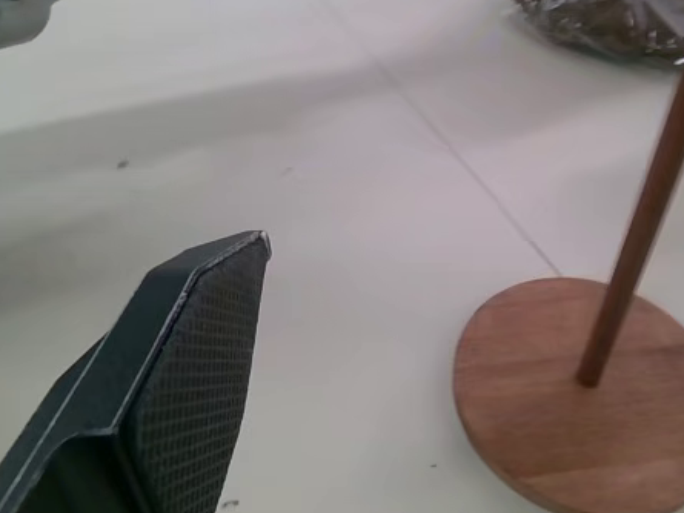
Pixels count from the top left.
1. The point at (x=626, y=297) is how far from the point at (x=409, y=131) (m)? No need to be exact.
I'd say 0.27 metres.
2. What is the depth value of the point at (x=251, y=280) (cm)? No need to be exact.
About 10 centimetres.
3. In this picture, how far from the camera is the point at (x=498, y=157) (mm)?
Depth: 471 millimetres.
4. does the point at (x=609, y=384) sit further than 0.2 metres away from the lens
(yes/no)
Yes.
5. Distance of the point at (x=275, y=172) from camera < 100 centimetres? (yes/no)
Yes.
